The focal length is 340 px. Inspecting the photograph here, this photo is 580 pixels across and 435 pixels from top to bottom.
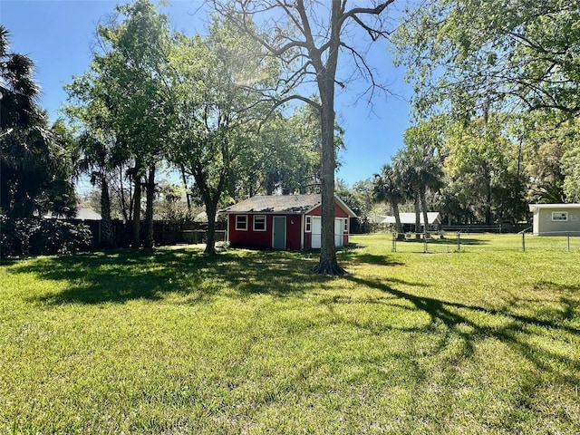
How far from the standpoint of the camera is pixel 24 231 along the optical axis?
13.9m

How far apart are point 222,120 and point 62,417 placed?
14.0 meters

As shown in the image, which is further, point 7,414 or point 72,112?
point 72,112

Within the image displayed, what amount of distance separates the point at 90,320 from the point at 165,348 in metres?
1.91

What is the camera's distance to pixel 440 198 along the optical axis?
150 ft

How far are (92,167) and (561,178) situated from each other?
146ft

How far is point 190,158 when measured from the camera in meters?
13.0

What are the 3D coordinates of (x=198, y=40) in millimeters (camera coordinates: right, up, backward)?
(-3782, 7284, -13773)

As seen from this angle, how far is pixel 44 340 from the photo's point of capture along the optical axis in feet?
14.1

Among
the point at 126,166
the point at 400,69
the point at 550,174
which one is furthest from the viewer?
the point at 550,174

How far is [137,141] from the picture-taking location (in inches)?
516

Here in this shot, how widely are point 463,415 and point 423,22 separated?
928cm

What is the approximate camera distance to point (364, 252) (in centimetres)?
1723

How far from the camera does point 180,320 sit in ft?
17.2

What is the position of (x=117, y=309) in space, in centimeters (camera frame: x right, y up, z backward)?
(-301, -160, -583)

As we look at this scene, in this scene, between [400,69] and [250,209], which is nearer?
[400,69]

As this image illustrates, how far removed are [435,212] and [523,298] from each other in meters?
43.3

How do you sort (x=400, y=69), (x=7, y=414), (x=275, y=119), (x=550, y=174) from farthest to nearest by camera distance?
(x=550, y=174), (x=275, y=119), (x=400, y=69), (x=7, y=414)

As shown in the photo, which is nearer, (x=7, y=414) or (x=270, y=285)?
(x=7, y=414)

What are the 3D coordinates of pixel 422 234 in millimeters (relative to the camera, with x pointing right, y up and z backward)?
(11994, -1515, -30266)

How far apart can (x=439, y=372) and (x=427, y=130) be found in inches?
314

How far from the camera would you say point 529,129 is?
31.0 feet

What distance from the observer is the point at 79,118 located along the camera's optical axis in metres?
16.8
